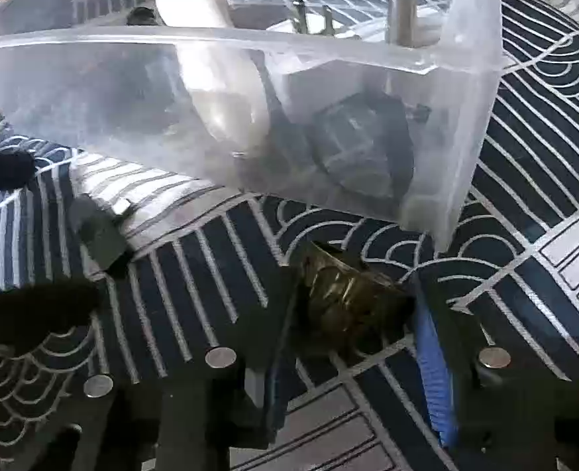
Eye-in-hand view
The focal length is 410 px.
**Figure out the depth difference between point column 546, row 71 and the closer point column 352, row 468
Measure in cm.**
6.0 cm

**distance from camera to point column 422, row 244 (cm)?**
13.2 cm

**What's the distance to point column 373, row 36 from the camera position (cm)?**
19.1 cm

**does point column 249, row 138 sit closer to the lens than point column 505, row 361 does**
no

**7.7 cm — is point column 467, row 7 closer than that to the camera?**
no

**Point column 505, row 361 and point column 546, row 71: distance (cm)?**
15.9 cm

